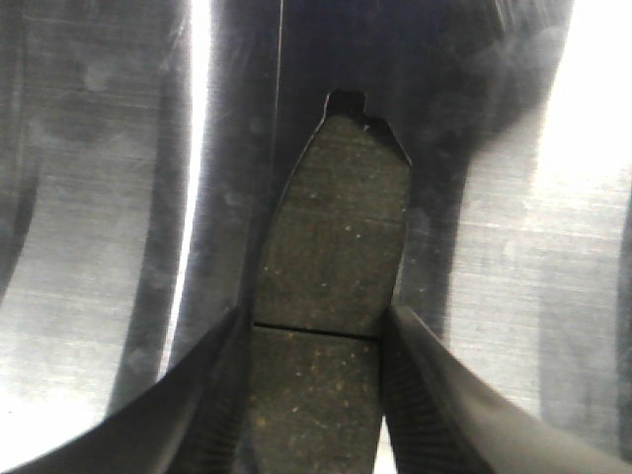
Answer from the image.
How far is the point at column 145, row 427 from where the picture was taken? 6.9 cm from the camera.
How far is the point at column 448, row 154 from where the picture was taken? 13.2 cm from the camera.
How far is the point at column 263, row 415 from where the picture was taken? 12.1 cm from the camera.
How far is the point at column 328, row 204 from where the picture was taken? 12.3 cm from the camera.
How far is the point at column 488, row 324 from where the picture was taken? 13.3 cm from the camera.
